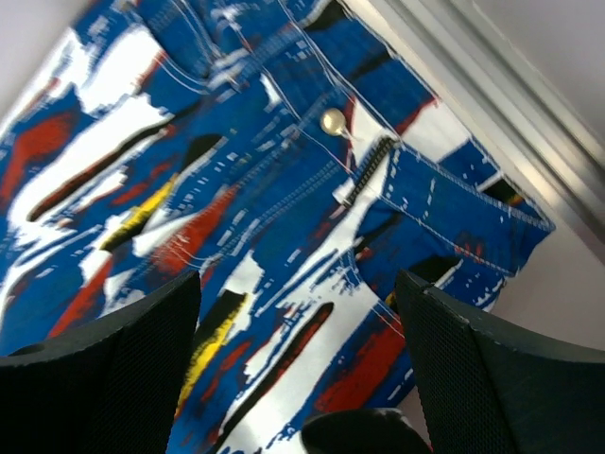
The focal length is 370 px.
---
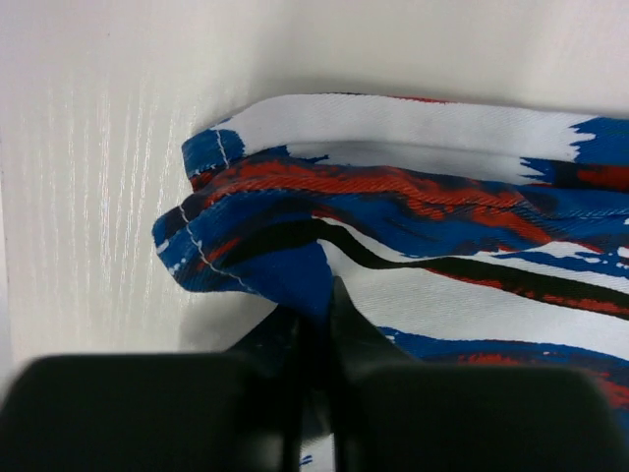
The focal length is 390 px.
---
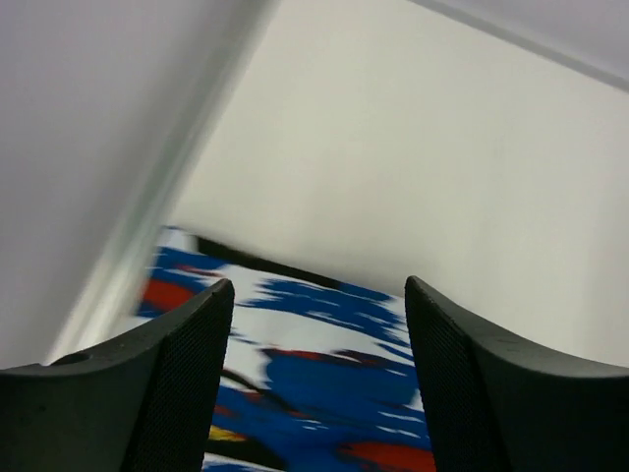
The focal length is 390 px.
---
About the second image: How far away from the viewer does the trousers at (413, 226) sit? In camera coordinates, the trousers at (413, 226) has a depth of 121 mm.
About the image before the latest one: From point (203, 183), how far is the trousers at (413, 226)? The distance of point (203, 183) from the trousers at (413, 226) is about 68 mm.
